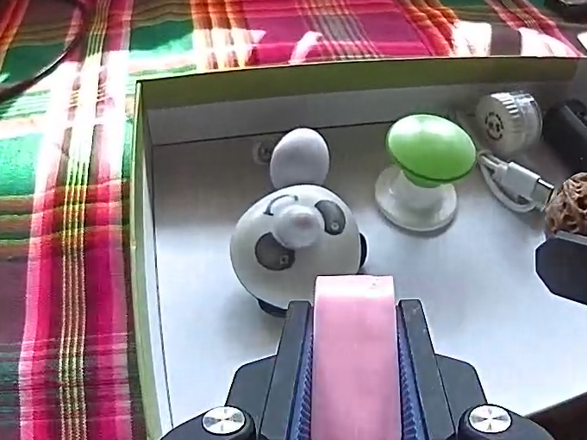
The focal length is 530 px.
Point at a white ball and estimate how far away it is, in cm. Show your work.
Position in the image: (301, 154)
Edges: (270, 160), (329, 154)
Apparent span = sqrt((329 - 270)**2 + (160 - 154)**2) = 59 px
Actual span ~ 2.1 cm
Distance = focal length * actual span / apparent span = 530 * 2.1 / 59 = 18.9 cm
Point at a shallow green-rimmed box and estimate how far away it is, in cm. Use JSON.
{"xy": [540, 352], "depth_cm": 17.2}
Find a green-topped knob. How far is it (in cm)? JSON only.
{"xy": [430, 146], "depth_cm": 18.7}
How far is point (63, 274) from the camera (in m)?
0.169
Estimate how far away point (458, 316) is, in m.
0.178
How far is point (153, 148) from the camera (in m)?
0.209
